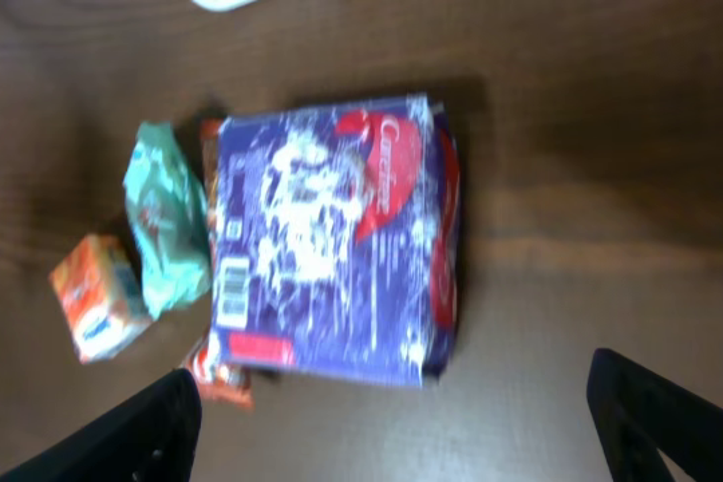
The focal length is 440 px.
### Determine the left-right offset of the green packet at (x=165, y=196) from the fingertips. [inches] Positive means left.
5.3

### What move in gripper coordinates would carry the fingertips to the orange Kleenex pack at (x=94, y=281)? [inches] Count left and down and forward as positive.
(7.5, 2.9, 6.9)

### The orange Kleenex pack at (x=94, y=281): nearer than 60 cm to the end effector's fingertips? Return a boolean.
true

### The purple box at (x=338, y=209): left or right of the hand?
left

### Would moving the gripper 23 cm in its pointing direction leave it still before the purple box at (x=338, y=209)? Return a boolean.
false

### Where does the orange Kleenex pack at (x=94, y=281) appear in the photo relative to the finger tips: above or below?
above

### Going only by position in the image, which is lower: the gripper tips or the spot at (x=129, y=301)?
the gripper tips

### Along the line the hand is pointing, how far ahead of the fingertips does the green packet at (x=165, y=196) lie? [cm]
18.1

